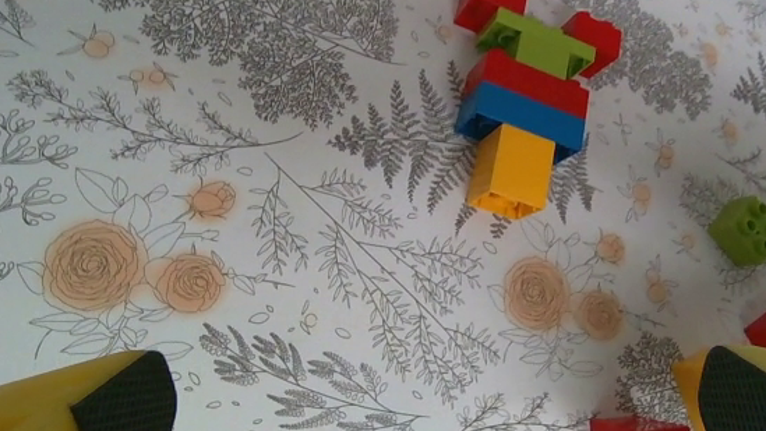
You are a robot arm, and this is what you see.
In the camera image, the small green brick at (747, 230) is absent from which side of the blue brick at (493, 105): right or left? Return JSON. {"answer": "left"}
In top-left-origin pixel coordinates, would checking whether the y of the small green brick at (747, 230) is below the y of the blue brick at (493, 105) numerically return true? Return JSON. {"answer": "no"}
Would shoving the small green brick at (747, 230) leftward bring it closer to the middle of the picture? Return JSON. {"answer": "yes"}
